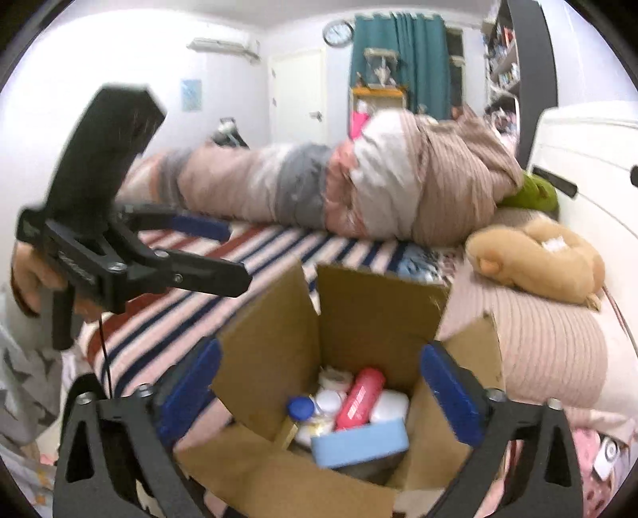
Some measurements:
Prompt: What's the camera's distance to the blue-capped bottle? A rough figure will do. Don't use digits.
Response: Twenty-four centimetres.

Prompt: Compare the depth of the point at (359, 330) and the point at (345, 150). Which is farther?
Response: The point at (345, 150).

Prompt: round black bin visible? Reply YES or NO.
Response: NO.

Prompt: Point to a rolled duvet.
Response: (319, 191)

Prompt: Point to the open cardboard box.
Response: (359, 315)

